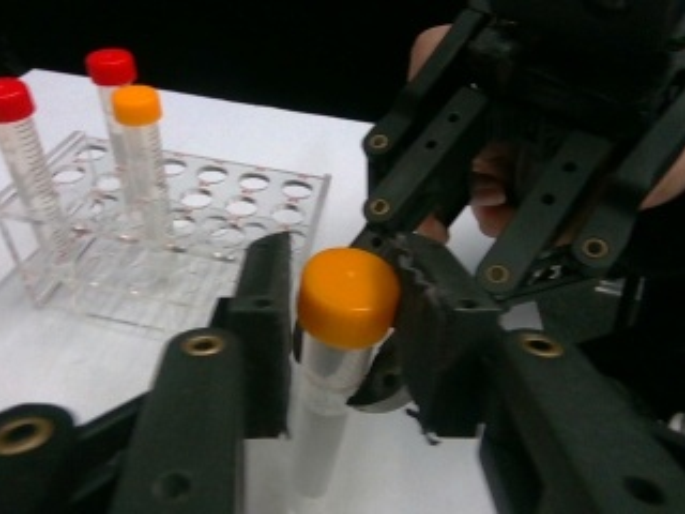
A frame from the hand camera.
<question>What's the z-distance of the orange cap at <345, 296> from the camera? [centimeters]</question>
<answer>8.9 cm</answer>
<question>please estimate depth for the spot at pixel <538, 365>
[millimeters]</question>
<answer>68 mm</answer>
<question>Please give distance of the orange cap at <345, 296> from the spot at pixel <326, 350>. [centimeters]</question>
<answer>1.3 cm</answer>
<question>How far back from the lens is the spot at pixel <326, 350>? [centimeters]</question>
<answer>9.4 cm</answer>
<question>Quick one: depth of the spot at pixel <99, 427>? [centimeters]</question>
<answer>6.0 cm</answer>
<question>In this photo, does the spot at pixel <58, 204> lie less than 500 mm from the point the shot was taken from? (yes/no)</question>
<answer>Yes</answer>
